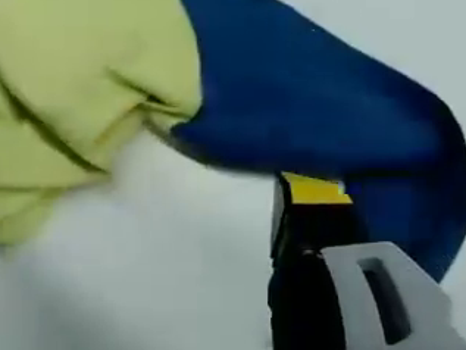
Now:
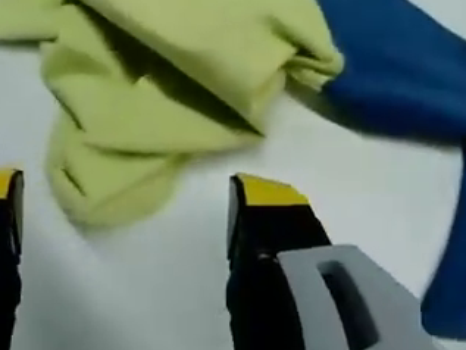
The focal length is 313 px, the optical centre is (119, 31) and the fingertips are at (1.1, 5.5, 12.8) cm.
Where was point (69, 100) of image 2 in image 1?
out of view
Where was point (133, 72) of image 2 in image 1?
[19, 116]
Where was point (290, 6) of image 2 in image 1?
[162, 39]
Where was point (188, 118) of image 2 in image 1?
[55, 158]
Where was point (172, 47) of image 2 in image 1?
[31, 102]
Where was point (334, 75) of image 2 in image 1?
[186, 117]
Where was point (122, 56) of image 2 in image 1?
[12, 101]
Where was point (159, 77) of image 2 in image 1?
[38, 120]
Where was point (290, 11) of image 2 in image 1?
[162, 45]
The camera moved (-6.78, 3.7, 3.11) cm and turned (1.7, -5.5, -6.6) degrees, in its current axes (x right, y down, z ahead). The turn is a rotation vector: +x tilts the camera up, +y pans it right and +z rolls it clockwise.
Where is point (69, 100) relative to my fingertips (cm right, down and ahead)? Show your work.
Same point in image 1: out of view, so can't triangulate
Depth by eye ≈ 18.7 cm
Right of the camera ≈ -3.0 cm
Down from the camera ≈ 4.3 cm
From the fingertips = (right, down, depth) − fingertips = (-3.0, 4.3, 18.7) − (1.1, 5.5, 12.8) = (-4.1, -1.2, 5.9) cm
Would the fingertips close on that exact spot? no
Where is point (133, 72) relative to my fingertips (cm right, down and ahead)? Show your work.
Same point in image 1: (19, 116)
Lens distortion: too large to triangulate
Depth by eye ≈ 19.1 cm
Right of the camera = (x − centre x) × depth / focal length = (133 − 119) × 19.1 / 313 = 0.9 cm
Down from the camera = (y − centre y) × depth / focal length = (72 − 31) × 19.1 / 313 = 2.5 cm
From the fingertips = (right, down, depth) − fingertips = (0.9, 2.5, 19.1) − (1.1, 5.5, 12.8) = (-0.2, -3.0, 6.3) cm
Would the fingertips close on that exact spot? no
